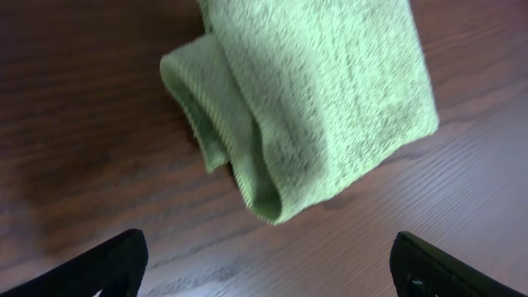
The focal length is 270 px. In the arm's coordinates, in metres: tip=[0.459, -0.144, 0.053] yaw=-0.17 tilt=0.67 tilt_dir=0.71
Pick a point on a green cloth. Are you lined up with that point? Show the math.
Green cloth: at (298, 85)
Going straight down, the gripper lands at: (215, 212)
Gap right in the picture ≈ 0.026 m
Gap up in the picture ≈ 0.065 m
Picture right, in the arm's axes = (cos(yaw), sin(yaw)) = (cos(-0.17), sin(-0.17)) = (0.986, -0.169)
Picture up, in the arm's axes = (-sin(yaw), cos(yaw)) = (0.169, 0.986)
Move = gap right × picture right + gap up × picture up = 0.026 × (0.986, -0.169) + 0.065 × (0.169, 0.986) = (0.037, 0.060) m
New position = tip + move = (0.459, -0.144) + (0.037, 0.060) = (0.496, -0.084) m
Distance to move = √(0.037² + 0.060²) = 0.070 m
Lined up (within 0.02 m)? 0.070 ≥ 0.02, so no
